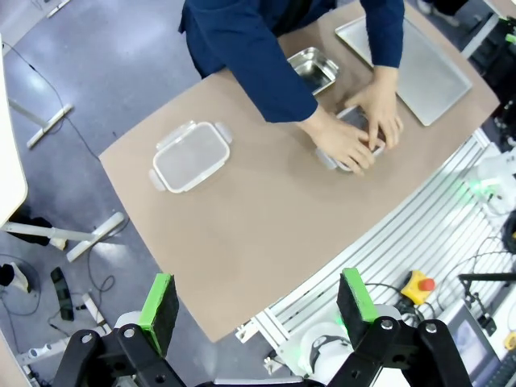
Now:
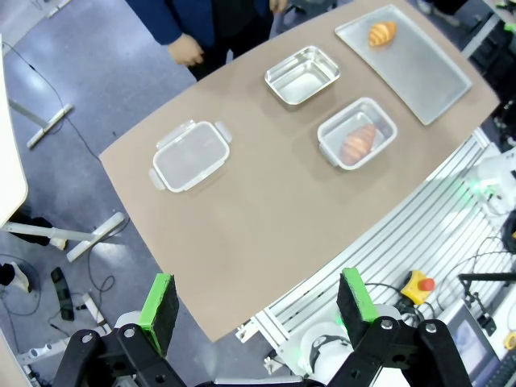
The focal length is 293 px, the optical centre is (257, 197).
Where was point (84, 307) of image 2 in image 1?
[84, 307]
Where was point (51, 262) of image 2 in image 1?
[50, 262]
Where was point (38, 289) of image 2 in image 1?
[37, 289]
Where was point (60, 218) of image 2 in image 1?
[59, 218]
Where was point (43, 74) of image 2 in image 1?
[43, 74]
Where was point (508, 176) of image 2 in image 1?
[508, 176]
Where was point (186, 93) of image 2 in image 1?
[187, 94]
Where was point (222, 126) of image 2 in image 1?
[223, 127]
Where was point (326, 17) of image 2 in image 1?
[326, 17]
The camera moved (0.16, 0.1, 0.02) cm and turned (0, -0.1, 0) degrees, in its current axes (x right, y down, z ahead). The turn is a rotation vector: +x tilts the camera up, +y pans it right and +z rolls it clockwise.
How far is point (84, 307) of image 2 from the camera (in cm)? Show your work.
Same point in image 1: (84, 307)
Lens distortion: too large to triangulate
Depth ≈ 155.3 cm
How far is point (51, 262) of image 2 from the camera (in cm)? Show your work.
Same point in image 1: (50, 262)
Lens distortion: too large to triangulate
Depth ≈ 162.3 cm
